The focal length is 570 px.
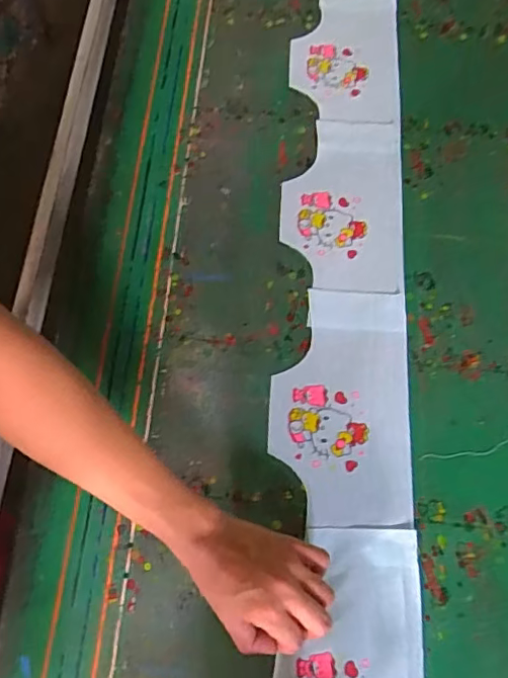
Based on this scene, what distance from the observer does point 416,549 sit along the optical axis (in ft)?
1.871

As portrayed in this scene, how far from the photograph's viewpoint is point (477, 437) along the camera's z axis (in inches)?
24.80

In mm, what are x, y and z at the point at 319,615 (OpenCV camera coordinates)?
(57, 242, 480)

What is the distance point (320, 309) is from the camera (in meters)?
0.680

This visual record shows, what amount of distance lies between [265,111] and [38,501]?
58.6cm

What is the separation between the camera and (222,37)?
0.877 meters

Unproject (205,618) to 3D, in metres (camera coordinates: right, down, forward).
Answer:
(-0.047, 0.276, 0.536)

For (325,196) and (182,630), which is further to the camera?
(325,196)

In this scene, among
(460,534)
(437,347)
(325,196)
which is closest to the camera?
(460,534)

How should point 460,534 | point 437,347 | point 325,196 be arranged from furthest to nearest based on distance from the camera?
point 325,196 → point 437,347 → point 460,534

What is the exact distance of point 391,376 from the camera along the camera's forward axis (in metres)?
0.650

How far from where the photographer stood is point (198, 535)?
0.496 metres

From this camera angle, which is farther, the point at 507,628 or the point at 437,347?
the point at 437,347

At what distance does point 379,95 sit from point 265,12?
0.758 feet

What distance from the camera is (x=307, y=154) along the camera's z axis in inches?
30.38

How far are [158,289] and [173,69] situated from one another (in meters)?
0.377

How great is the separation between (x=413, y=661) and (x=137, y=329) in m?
0.452

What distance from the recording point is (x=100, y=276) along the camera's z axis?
2.242 feet

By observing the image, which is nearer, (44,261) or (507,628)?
(507,628)

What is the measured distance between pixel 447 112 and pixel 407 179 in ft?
0.428

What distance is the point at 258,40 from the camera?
34.30 inches

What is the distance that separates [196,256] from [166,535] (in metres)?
0.354

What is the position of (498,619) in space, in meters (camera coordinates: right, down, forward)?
(0.242, 0.279, 0.549)
